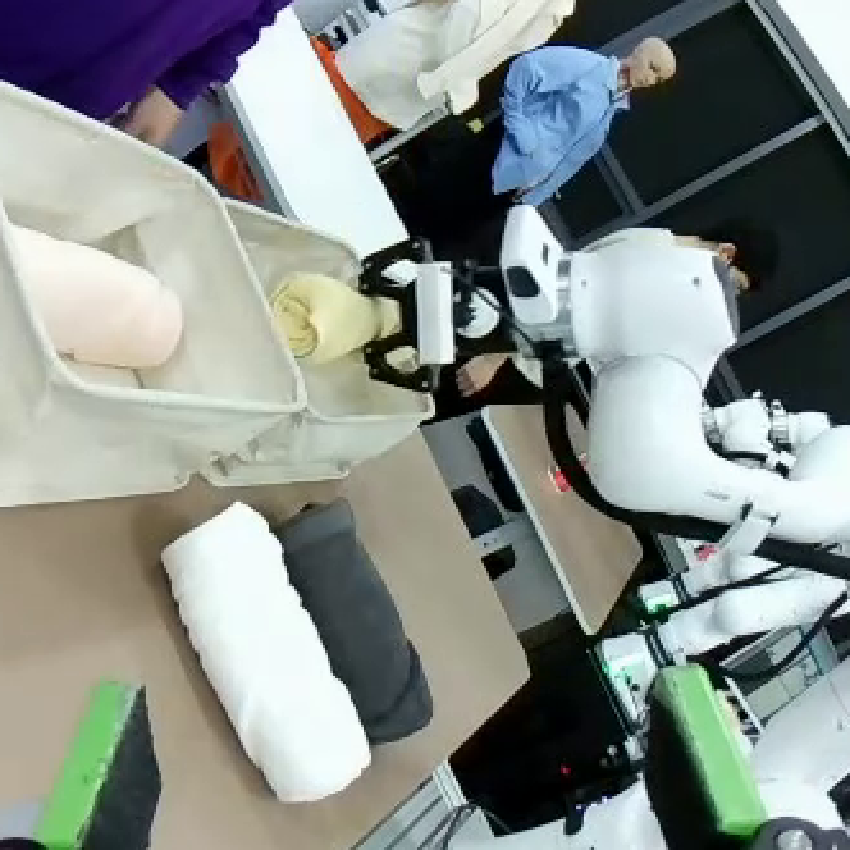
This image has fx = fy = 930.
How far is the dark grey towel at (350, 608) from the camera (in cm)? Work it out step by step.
True span: about 20.3 cm
Endpoints: (306, 510), (408, 734)
Span in pixels = sqrt((408 - 306)^2 + (734 - 510)^2) = 246 px
Distance = focal length * true span / span in pixels = 930 * 20.3 / 246 = 76.7 cm
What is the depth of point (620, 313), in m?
0.718
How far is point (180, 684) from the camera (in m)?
0.614
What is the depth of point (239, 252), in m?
0.713
